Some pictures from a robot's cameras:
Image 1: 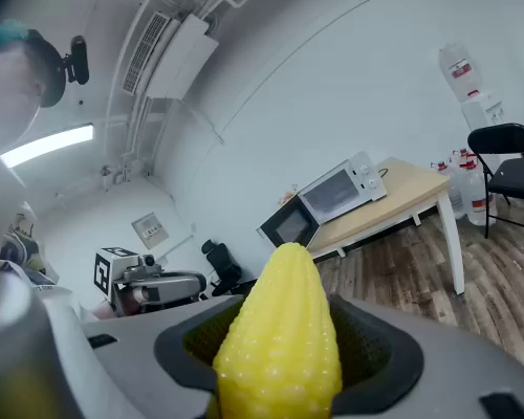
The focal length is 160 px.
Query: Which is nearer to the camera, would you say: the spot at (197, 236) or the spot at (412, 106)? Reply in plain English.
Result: Between the spot at (412, 106) and the spot at (197, 236), the nearer to the camera turns out to be the spot at (412, 106).
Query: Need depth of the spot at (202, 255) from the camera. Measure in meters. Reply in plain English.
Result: In this image, the depth of the spot at (202, 255) is roughly 2.93 metres.
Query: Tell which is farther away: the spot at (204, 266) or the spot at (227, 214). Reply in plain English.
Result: Checking the spot at (204, 266) against the spot at (227, 214), the farther from the camera turns out to be the spot at (204, 266).
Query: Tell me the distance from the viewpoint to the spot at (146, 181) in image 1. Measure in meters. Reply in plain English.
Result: Judging by eye, the spot at (146, 181) in image 1 is 2.80 metres from the camera.
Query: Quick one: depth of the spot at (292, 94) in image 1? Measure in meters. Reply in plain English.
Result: The spot at (292, 94) in image 1 sits 1.37 metres from the camera.
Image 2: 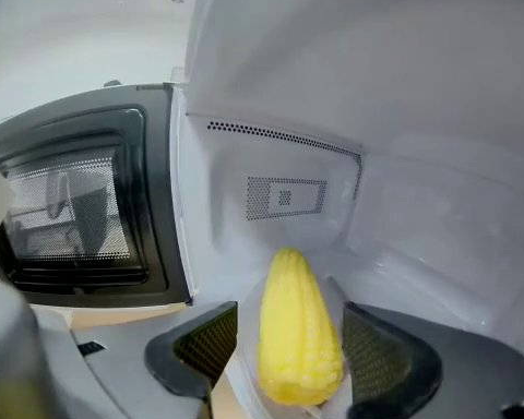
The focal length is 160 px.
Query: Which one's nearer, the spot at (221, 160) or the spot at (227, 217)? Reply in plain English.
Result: Between the spot at (221, 160) and the spot at (227, 217), the one that comes first in depth is the spot at (221, 160).
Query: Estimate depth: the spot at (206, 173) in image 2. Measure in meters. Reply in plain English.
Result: The scene depth at the spot at (206, 173) in image 2 is 0.14 metres.
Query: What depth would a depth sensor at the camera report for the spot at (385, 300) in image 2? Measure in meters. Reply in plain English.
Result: The image puts the spot at (385, 300) in image 2 at a depth of 0.15 metres.
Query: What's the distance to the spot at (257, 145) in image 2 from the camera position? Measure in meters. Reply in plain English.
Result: The z-distance from the camera to the spot at (257, 145) in image 2 is 0.16 metres.
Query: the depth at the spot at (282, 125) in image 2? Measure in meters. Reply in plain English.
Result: Judging by eye, the spot at (282, 125) in image 2 is 0.16 metres from the camera.
